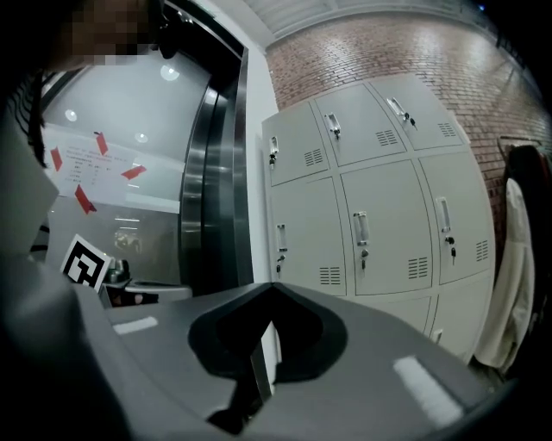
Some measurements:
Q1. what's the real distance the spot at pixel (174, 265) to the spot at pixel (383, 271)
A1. 70.8 centimetres.

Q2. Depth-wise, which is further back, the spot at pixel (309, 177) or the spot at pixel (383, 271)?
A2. The spot at pixel (309, 177).

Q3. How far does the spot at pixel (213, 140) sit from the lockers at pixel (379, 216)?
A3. 77.1 centimetres.

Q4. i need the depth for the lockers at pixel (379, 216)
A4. 34.1 centimetres.

